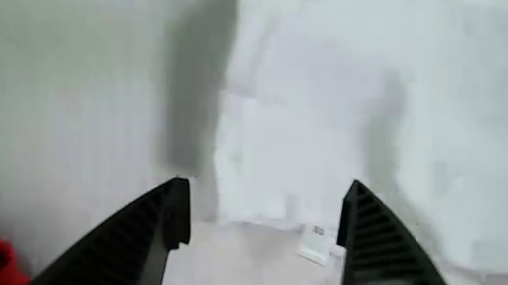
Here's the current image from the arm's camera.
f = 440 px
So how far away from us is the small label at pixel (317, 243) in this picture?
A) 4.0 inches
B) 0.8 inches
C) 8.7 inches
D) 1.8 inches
C

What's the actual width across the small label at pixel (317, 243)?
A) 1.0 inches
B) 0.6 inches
B

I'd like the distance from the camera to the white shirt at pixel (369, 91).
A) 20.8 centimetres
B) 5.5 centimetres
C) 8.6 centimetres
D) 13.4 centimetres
A

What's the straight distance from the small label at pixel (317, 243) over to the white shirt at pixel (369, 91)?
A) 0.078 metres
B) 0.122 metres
A

